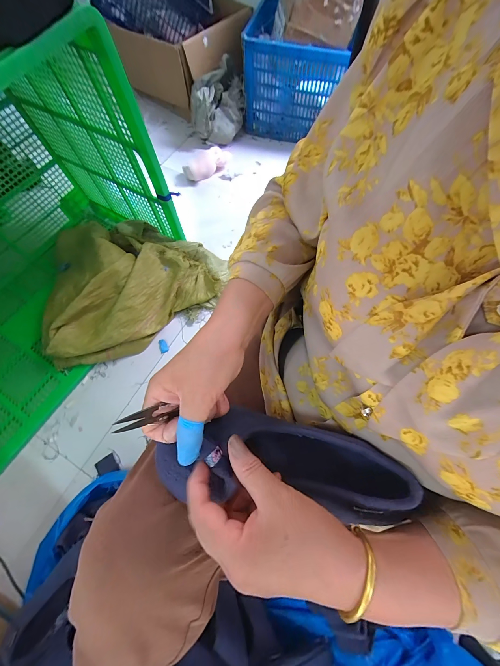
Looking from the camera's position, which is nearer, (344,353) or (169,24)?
(344,353)

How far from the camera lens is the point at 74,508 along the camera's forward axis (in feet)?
2.12

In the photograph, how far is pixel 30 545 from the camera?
0.72 m

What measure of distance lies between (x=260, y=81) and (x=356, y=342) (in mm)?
1539

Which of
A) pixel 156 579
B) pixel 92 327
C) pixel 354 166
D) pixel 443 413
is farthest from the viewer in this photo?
pixel 92 327

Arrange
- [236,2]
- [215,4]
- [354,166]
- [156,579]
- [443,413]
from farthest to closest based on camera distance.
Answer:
[236,2] → [215,4] → [156,579] → [354,166] → [443,413]

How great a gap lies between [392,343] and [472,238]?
0.08m

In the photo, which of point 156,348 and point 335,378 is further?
point 156,348

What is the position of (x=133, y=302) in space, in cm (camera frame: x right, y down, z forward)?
(-39.0, -10.1, 84.9)

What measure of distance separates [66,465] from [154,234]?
85.2cm

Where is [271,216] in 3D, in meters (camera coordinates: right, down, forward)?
(0.025, -0.136, 0.296)

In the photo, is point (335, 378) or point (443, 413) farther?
point (335, 378)

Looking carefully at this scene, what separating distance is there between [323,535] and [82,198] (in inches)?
55.47

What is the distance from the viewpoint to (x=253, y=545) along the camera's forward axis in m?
0.17

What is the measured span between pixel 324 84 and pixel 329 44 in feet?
0.39

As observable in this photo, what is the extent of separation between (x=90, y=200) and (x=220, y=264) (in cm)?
67.7

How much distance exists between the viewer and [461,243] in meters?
0.17

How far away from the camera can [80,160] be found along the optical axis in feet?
2.96

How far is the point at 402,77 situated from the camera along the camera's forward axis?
0.16 m

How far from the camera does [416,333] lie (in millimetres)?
172

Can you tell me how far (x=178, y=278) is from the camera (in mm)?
935

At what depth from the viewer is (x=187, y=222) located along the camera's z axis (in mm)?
1160

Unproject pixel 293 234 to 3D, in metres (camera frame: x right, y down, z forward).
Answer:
(0.050, -0.113, 0.292)
